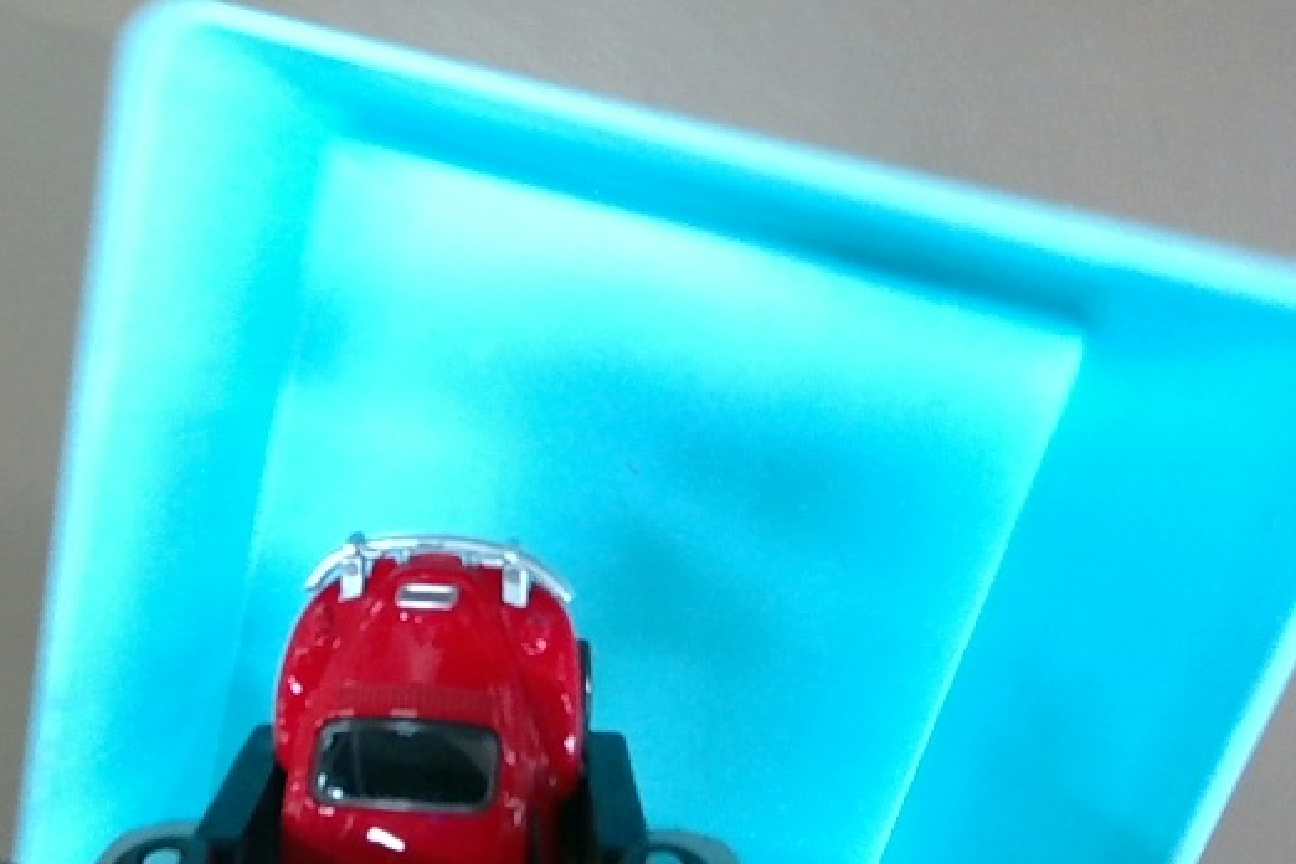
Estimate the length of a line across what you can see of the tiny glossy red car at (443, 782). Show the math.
True size ≈ 4.0 cm
Endpoints: (286, 782), (579, 782)
Size in pixels = 579 - 286 = 293 px
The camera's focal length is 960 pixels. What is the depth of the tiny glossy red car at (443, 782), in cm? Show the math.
Distance from the camera = focal length * true size / size in pixels = 960 * 4.0 / 293 = 13.1 cm
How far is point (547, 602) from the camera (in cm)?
14.2
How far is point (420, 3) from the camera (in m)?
0.264
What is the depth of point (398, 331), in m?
0.284
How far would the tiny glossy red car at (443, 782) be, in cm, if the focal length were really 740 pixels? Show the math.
Distance from the camera = focal length * true size / size in pixels = 740 * 4.0 / 293 = 10.1 cm
